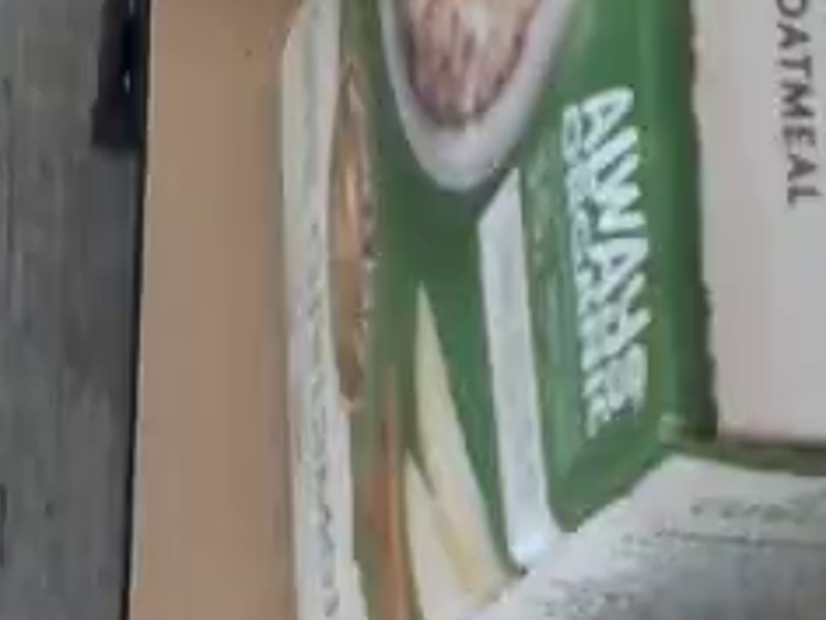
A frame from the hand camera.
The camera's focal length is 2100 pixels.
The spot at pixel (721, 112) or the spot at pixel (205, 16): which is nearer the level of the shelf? The spot at pixel (205, 16)
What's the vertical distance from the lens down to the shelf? 35.8 cm
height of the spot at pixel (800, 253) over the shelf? 20.2 cm
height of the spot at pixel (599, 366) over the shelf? 19.0 cm
